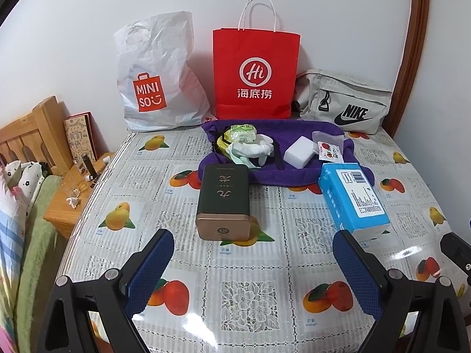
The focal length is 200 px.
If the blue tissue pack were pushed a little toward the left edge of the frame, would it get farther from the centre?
no
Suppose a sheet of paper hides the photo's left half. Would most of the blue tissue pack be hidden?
no
